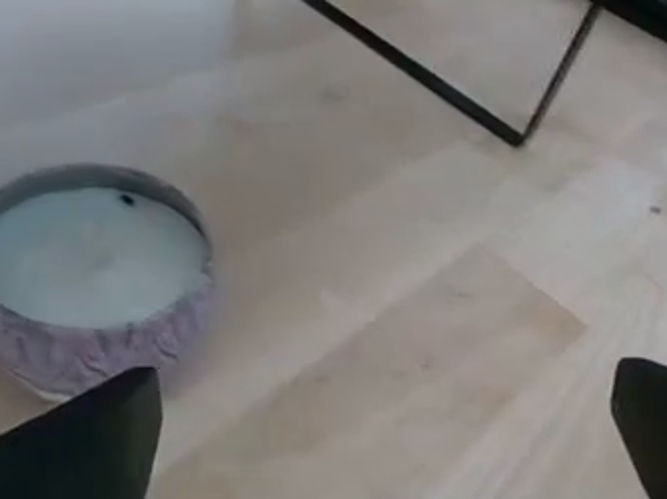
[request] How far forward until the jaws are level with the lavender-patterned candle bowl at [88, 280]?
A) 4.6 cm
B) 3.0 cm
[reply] A
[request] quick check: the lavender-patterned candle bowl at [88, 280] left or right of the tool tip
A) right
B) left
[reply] B
